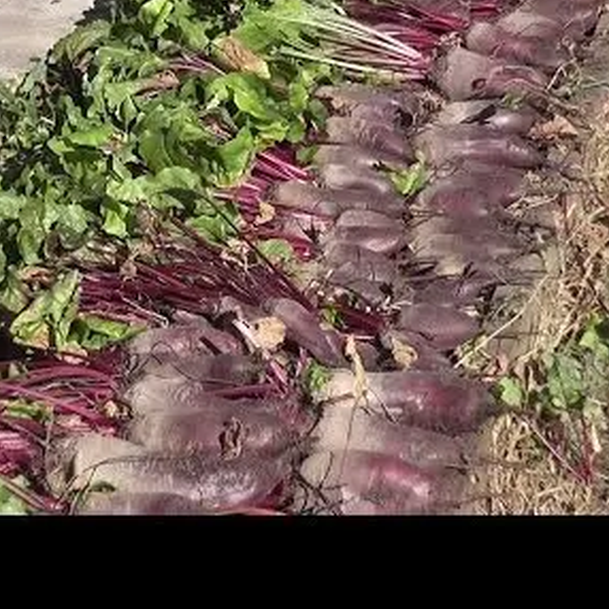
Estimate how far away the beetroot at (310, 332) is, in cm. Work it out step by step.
Edge pixels: (273, 298), (343, 366)
Actual size ≈ 29.4 cm
Size in pixels = √((343 - 273)² + (366 - 298)²) = 98 px
Focal length ≈ 1350 px
Distance from the camera = focal length × actual size / size in pixels = 1350 × 29.4 / 98 = 405.0 cm
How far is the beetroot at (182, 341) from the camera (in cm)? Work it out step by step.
Edge pixels: (126, 348), (238, 343)
Actual size ≈ 32.6 cm
Size in pixels = √((238 - 126)² + (348 - 343)²) = 112 px
Distance from the camera = focal length × actual size / size in pixels = 1350 × 32.6 / 112 = 392.9 cm
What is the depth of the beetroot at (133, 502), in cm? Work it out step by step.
Edge pixels: (73, 510), (209, 510)
Actual size ≈ 35.3 cm
Size in pixels = 209 - 73 = 136 px
Distance from the camera = focal length × actual size / size in pixels = 1350 × 35.3 / 136 = 350.4 cm
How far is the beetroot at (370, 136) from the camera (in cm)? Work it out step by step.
Edge pixels: (326, 127), (414, 151)
Actual size ≈ 35.7 cm
Size in pixels = √((414 - 326)² + (151 - 127)²) = 91 px
Distance from the camera = focal length × actual size / size in pixels = 1350 × 35.7 / 91 = 529.6 cm
